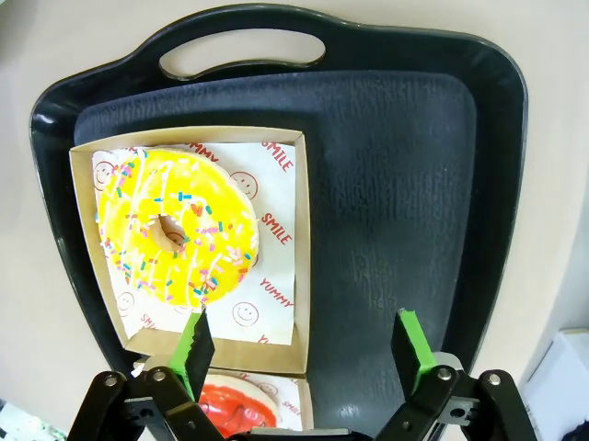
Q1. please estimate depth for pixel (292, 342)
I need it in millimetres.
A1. Around 201 millimetres

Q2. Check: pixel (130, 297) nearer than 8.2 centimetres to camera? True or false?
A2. False

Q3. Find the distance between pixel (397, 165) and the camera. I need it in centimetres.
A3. Around 17.4 centimetres

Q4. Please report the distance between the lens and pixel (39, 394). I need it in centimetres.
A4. Around 36.1 centimetres

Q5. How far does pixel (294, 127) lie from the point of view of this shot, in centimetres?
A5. Around 17.2 centimetres

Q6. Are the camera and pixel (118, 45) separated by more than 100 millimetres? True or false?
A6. True

